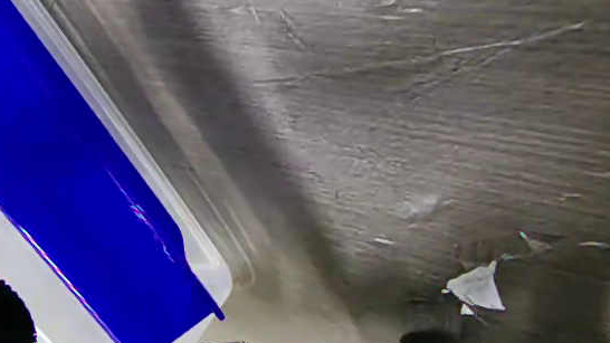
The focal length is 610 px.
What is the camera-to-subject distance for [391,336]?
0.556ft

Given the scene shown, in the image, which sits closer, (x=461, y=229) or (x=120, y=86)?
(x=461, y=229)

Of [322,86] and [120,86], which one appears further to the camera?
[120,86]

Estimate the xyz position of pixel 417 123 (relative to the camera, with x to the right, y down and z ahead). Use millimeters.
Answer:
(20, -9, 114)

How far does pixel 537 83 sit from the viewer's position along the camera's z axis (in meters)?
0.10

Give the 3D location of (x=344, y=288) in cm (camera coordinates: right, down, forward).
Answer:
(1.0, 3.2, 16.7)

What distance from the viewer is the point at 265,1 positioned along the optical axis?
114 millimetres

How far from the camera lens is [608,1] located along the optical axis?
8.2 centimetres

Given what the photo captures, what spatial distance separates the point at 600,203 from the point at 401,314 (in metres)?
0.07

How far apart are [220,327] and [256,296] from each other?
0.132 ft

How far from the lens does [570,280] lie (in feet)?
0.39

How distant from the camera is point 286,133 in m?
0.14

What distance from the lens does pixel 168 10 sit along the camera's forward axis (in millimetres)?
132

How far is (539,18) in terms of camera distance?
3.50 inches

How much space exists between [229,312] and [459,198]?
0.13 meters

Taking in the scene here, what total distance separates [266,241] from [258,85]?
0.188ft

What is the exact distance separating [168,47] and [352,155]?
0.05 m

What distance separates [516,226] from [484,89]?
31 mm

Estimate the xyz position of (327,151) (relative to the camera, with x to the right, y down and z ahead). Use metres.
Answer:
(0.005, -0.004, 0.133)

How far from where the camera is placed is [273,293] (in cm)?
19.2

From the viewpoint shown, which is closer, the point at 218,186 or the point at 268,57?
the point at 268,57
